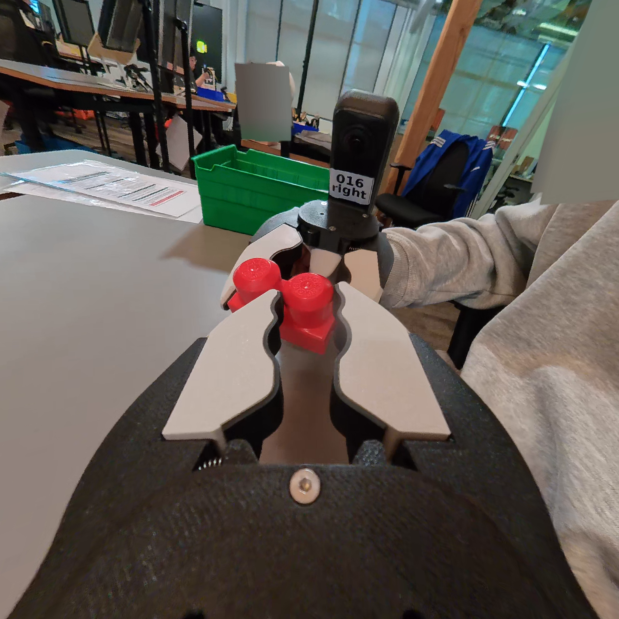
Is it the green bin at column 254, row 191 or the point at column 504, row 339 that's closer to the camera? point at column 504, row 339
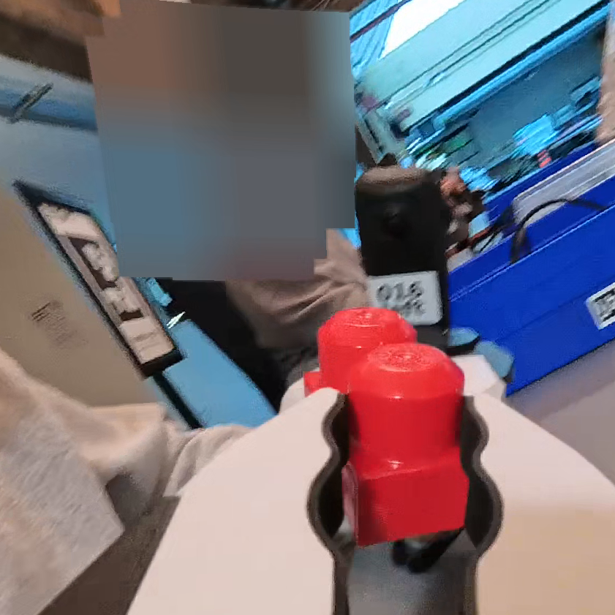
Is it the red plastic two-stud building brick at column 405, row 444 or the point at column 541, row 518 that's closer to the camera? point at column 541, row 518
